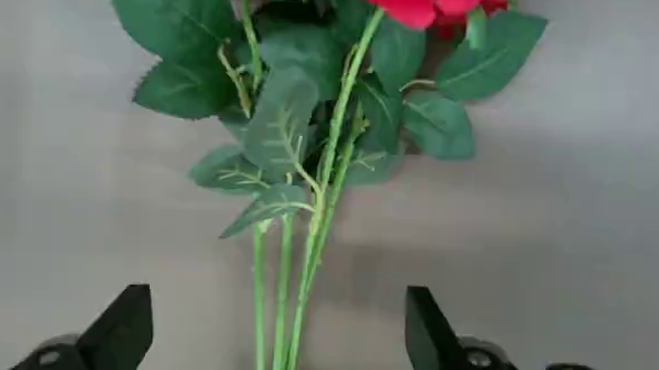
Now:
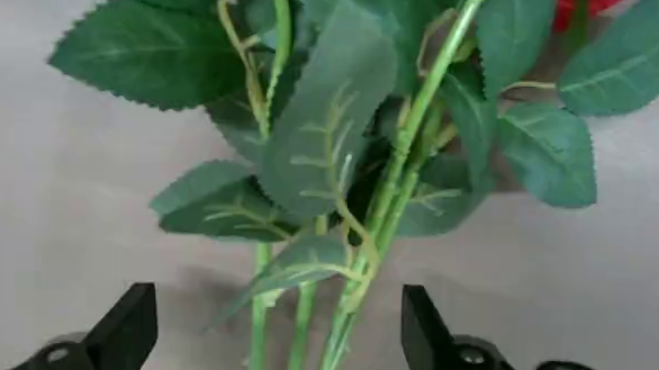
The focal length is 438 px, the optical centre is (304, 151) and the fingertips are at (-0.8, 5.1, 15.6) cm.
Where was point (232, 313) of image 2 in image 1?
[239, 235]
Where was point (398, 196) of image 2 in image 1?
[341, 159]
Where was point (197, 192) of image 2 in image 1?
[213, 163]
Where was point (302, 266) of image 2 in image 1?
[278, 203]
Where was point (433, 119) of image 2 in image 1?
[359, 109]
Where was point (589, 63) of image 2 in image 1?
[454, 67]
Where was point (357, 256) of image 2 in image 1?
[316, 198]
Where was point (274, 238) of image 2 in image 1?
[262, 188]
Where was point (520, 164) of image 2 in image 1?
[416, 134]
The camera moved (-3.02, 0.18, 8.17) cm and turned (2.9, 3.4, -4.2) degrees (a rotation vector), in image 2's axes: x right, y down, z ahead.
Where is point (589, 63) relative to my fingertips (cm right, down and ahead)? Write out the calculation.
Same point in image 1: (454, 67)
Lens distortion: small
With the camera's turn undone = (454, 67) rotated by (-2.9, -3.4, 4.2) degrees = (429, 101)
Parallax in x = 429 - 589 = -160 px
Pixels from centre = 429 - 304 = 125 px
Depth = (focal length * move right - pixels from centre * move ahead) / parallax = (438 * (-3.02) - 125 * 8.17) / (-160) = (-1322.76 - 1021.25) / (-160) = -2344.01 / (-160) = 14.7 cm
Right of the camera = (x - centre x) * depth / focal length = (589 - 304) * 14.7 / 438 = 9.6 cm
Down from the camera = (y - centre y) * depth / focal length = (63 - 151) * 14.7 / 438 = -3.0 cm
Offset = (right, down, depth) - fingertips = (9.6, -3.0, 14.7) - (-0.8, 5.1, 15.6) = (10.4, -8.1, -0.9) cm
Between the fingers? no
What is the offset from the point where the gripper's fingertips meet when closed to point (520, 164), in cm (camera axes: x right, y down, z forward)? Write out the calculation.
Same point in image 1: (416, 134)
Lens distortion: small
With the camera's turn undone = (416, 134) rotated by (-2.9, -3.4, 4.2) degrees = (389, 163)
Parallax in x = 389 - 520 = -131 px
Pixels from centre = 389 - 304 = 85 px
Depth = (focal length * move right - pixels from centre * move ahead) / parallax = (438 * (-3.02) - 85 * 8.17) / (-131) = (-1322.76 - 694.45) / (-131) = -2017.21 / (-131) = 15.4 cm
Right of the camera = (x - centre x) * depth / focal length = (520 - 304) * 15.4 / 438 = 7.6 cm
Down from the camera = (y - centre y) * depth / focal length = (164 - 151) * 15.4 / 438 = 0.5 cm
Offset = (right, down, depth) - fingertips = (7.6, 0.5, 15.4) - (-0.8, 5.1, 15.6) = (8.4, -4.6, -0.2) cm
Between the fingers? no
